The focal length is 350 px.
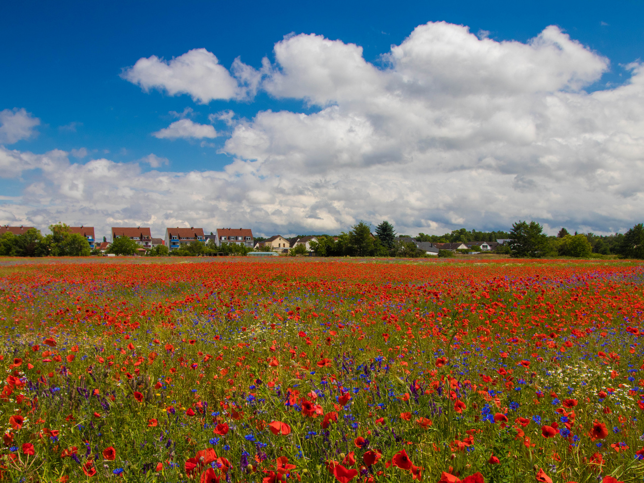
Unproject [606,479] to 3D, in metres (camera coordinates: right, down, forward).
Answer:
(1.07, 0.89, 1.27)

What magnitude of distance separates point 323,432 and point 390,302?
18.3ft

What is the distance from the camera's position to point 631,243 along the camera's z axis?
188ft

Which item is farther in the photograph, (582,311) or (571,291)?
(571,291)

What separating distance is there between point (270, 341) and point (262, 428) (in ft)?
8.30

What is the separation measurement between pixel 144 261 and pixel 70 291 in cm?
2755

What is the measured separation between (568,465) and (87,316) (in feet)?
22.8

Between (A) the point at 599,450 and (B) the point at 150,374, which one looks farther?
(B) the point at 150,374

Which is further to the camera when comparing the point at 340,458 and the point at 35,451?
the point at 35,451

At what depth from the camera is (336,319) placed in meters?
6.49

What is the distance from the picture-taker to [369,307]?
7.06 meters

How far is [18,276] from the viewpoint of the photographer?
537 inches

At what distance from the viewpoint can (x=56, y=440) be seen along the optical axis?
251 cm

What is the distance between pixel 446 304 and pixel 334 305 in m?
2.56

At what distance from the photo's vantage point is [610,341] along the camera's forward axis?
17.0 feet

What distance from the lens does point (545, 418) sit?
2.74 m

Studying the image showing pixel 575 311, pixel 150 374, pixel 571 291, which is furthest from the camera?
pixel 571 291

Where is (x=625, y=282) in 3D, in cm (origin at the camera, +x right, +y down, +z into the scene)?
(1000, 136, 1112)

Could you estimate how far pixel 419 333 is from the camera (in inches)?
209

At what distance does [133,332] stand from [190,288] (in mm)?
5284

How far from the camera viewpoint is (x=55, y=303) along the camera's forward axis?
8120mm

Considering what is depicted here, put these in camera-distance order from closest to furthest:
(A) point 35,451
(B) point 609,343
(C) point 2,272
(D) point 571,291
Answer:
(A) point 35,451 < (B) point 609,343 < (D) point 571,291 < (C) point 2,272

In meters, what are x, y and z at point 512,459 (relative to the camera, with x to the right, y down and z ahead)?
(1.12, 1.28, 2.00)
